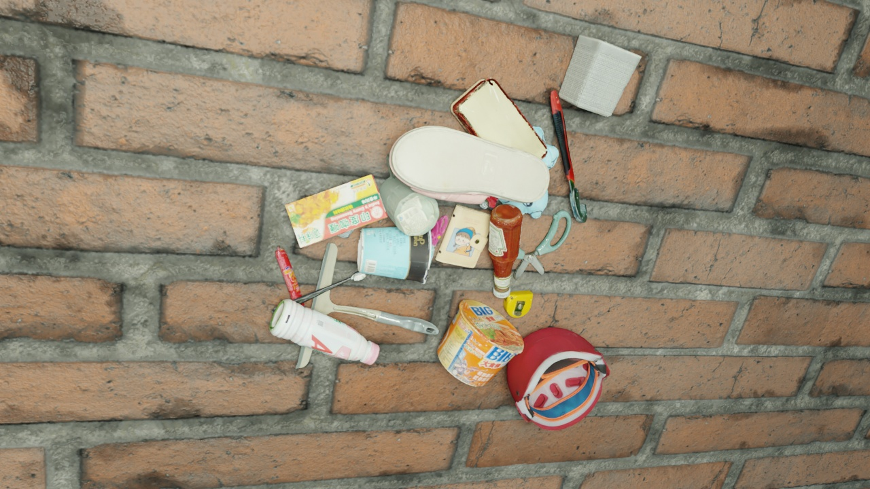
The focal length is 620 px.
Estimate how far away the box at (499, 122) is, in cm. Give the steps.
Opposite edges: (480, 80), (543, 157)
Real size across the line of sight ≈ 17.1 cm
Size in pixels = √((543 - 480)² + (157 - 80)²) = 99 px
Distance = focal length × real size / size in pixels = 620 × 17.1 / 99 = 107.1 cm
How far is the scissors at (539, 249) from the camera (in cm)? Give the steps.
Opposite edges: (561, 210), (516, 278)
Real size across the line of sight ≈ 16.0 cm
Size in pixels = √((561 - 516)² + (278 - 210)²) = 82 px
Distance = focal length × real size / size in pixels = 620 × 16.0 / 82 = 121.0 cm
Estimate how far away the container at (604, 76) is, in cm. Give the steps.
Opposite edges: (611, 44), (587, 110)
Real size across the line of sight ≈ 12.5 cm
Size in pixels = √((611 - 587)² + (110 - 44)²) = 70 px
Distance = focal length × real size / size in pixels = 620 × 12.5 / 70 = 110.7 cm
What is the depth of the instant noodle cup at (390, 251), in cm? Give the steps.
Opposite edges: (357, 255), (432, 255)
Real size across the line of sight ≈ 13.4 cm
Size in pixels = 432 - 357 = 75 px
Distance = focal length × real size / size in pixels = 620 × 13.4 / 75 = 110.8 cm
